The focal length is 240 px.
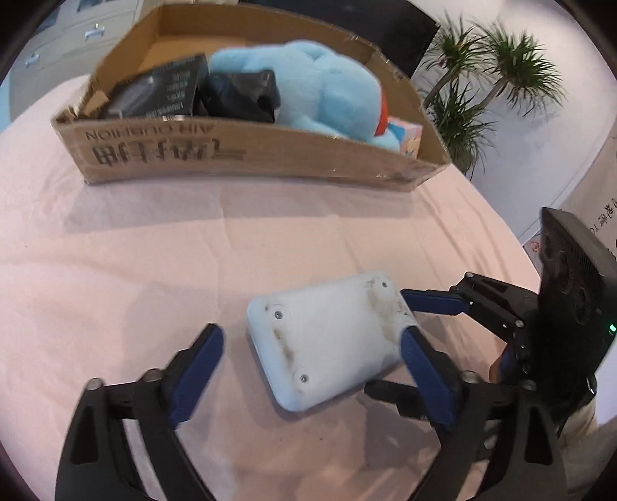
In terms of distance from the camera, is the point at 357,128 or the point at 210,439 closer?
the point at 210,439

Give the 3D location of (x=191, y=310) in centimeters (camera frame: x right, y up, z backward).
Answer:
(-7.0, -3.0, -12.8)

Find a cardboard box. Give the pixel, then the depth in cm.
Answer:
[247, 158], 18.2 cm

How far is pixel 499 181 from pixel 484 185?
0.125 m

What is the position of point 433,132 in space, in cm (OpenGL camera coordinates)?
(18.5, 19.2, -28.3)

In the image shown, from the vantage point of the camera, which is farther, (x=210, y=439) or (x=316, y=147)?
(x=316, y=147)

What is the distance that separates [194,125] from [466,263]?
334 mm

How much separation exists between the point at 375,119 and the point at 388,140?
0.107 ft

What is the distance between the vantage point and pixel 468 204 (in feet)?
1.429

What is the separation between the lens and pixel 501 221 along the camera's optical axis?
20.16 inches

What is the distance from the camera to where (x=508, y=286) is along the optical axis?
14.5cm

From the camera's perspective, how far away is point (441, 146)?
276 millimetres

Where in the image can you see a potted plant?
(482, 77)

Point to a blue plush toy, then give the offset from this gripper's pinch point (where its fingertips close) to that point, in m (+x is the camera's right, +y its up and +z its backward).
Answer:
[324,89], offset (0.015, 0.202, -0.058)

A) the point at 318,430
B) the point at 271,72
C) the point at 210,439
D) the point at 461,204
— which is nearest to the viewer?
the point at 210,439

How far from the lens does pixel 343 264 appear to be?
0.192m

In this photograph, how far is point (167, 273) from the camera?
0.441ft

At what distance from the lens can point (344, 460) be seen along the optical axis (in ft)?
0.333

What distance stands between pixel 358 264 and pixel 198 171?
162mm

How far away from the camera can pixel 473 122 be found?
1068mm

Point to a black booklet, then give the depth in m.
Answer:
[154,93], 0.123 m
